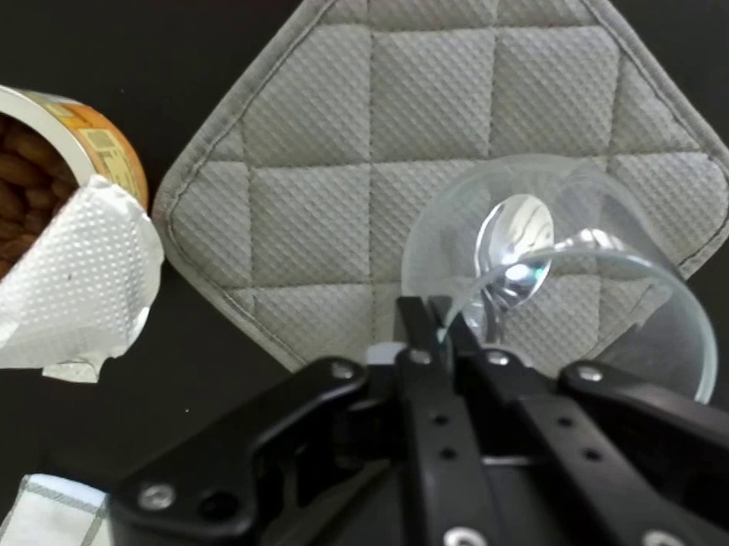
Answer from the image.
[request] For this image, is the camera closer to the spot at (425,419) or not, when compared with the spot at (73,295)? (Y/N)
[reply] Y
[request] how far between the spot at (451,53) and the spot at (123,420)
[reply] Around 22.1 cm
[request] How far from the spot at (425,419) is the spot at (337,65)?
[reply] Around 17.1 cm
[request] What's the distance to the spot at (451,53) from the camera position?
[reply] Around 23.2 cm
